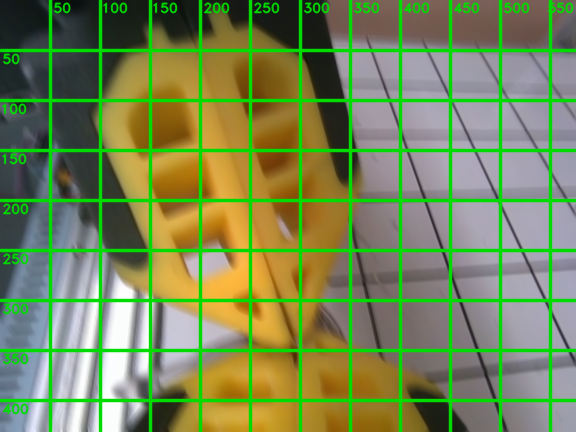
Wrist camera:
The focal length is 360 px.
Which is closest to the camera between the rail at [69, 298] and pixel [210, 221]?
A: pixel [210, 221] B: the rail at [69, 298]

A: pixel [210, 221]

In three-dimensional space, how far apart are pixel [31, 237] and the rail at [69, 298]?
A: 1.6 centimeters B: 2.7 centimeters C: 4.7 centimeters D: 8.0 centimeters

D: 8.0 centimeters

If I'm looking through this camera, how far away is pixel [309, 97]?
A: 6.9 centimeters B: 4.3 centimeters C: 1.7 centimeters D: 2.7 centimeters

A: 6.9 centimeters

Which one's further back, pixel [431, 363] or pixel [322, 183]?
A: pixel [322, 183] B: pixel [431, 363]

B: pixel [431, 363]

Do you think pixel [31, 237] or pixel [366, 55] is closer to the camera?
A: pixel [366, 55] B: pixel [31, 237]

B: pixel [31, 237]

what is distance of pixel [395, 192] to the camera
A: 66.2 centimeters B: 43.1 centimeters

B: 43.1 centimeters

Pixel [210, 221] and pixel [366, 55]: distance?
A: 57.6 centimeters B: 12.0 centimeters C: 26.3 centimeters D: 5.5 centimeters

A: 57.6 centimeters

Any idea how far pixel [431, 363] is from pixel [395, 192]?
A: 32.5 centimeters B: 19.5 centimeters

B: 19.5 centimeters

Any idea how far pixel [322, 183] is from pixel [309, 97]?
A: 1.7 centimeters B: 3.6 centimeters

A: 1.7 centimeters

